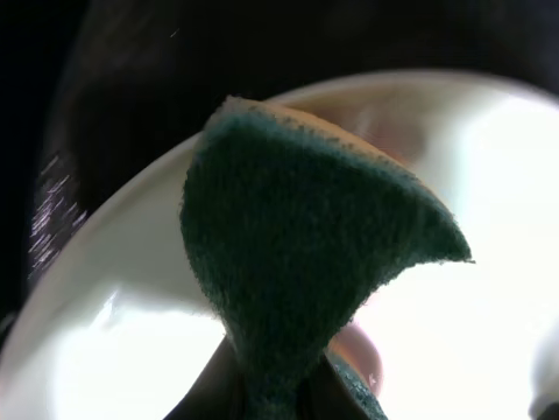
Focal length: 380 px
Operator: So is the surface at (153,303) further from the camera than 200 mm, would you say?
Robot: nope
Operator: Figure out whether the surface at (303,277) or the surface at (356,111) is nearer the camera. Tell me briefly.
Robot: The surface at (303,277) is nearer.
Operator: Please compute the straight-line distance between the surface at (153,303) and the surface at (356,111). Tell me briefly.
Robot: About 72 mm, straight-line.
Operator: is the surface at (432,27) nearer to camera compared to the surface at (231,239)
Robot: nope
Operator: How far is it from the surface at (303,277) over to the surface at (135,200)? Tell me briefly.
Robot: Just about 45 mm.
